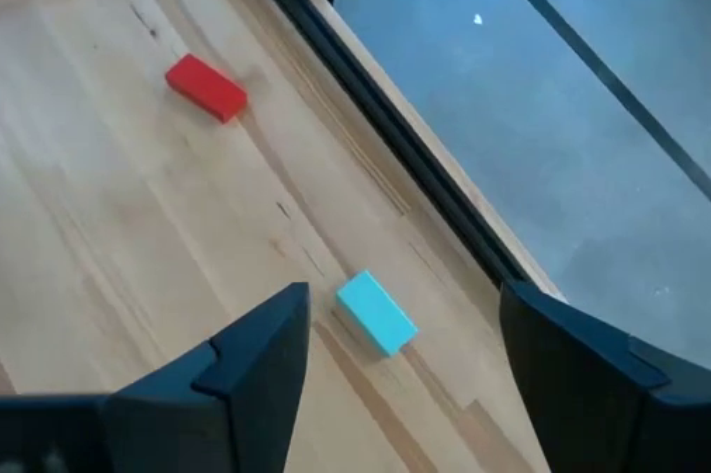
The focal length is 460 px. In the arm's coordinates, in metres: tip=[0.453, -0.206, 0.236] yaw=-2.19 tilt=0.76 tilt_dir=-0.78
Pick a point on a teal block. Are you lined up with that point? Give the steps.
Teal block: pixel (375, 312)
Going straight down, the gripper lands at: (330, 370)
Gap right in the image ≈ 0.031 m
Gap up in the image ≈ 0.041 m
Image right, in the arm's axes = (cos(yaw), sin(yaw)) = (cos(-2.19), sin(-2.19)) = (-0.580, -0.814)
Image up, in the arm's axes = (-sin(yaw), cos(yaw)) = (0.814, -0.580)
Move = gap right × image right + gap up × image up = 0.031 × (-0.580, -0.814) + 0.041 × (0.814, -0.580) = (0.015, -0.049) m
Target = tip + move = (0.453, -0.206) + (0.015, -0.049) = (0.468, -0.255) m
Distance to move = √(0.015² + (-0.049)²) = 0.051 m
Lined up (within 0.02 m)? 0.051 ≥ 0.02, so no
